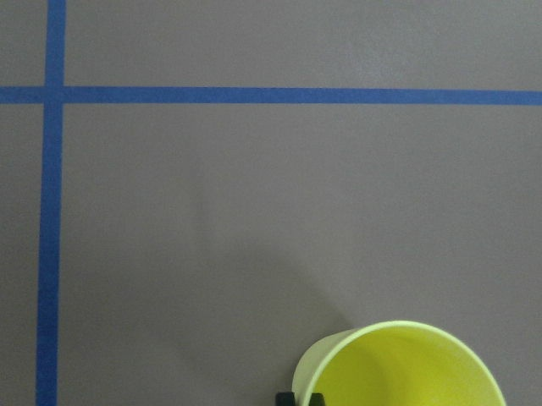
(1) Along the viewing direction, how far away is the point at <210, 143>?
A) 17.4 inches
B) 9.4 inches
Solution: B
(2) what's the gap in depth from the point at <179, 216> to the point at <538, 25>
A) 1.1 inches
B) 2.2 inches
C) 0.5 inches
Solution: B
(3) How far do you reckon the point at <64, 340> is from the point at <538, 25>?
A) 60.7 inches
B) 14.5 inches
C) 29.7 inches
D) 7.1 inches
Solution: B
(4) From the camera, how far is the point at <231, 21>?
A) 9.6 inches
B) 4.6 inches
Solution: A
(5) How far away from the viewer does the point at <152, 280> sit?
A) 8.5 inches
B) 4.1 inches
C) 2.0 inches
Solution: A
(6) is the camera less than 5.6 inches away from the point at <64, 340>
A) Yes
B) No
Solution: B
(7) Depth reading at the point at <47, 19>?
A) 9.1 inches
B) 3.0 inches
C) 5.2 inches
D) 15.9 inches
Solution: A
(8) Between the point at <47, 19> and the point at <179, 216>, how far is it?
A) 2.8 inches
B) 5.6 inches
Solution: B
